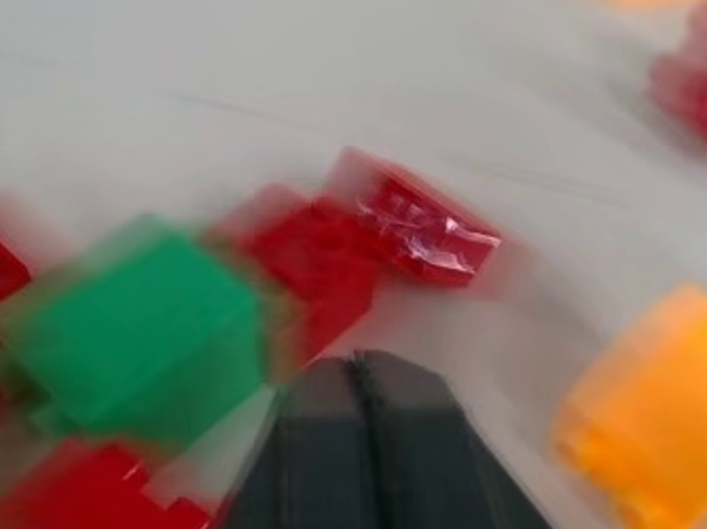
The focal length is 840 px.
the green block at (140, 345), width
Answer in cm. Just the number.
4.3

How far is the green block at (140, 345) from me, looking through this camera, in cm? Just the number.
14.4

